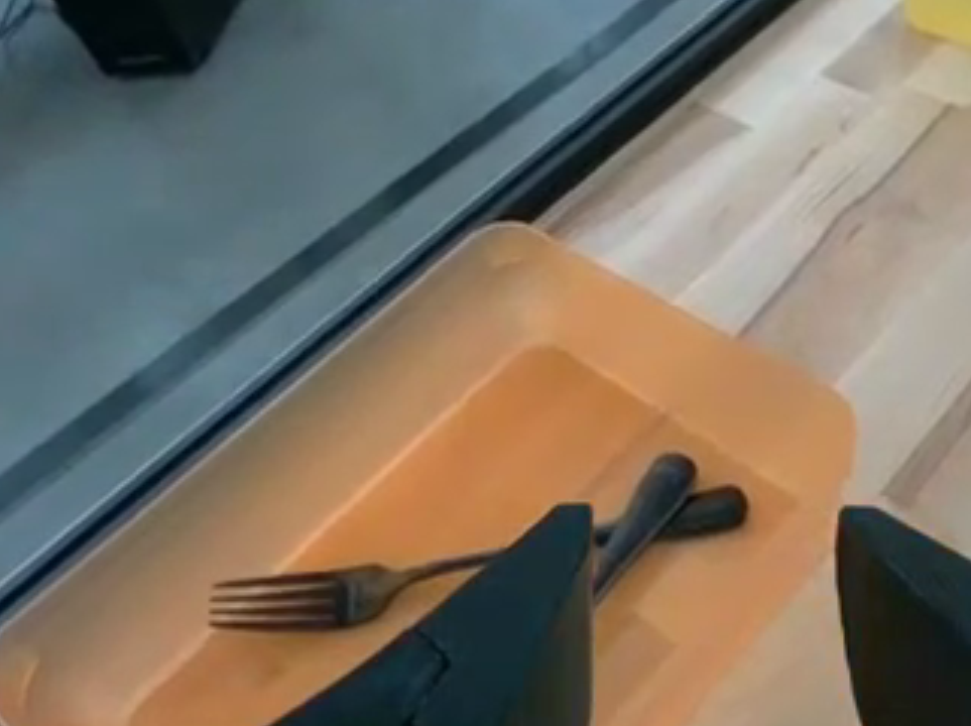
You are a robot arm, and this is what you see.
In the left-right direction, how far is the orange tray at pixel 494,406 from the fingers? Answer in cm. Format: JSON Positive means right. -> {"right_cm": -7.1}
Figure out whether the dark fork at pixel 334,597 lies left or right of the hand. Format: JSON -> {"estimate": "left"}
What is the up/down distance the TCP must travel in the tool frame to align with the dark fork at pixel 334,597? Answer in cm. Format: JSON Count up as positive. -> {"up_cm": -15.9}
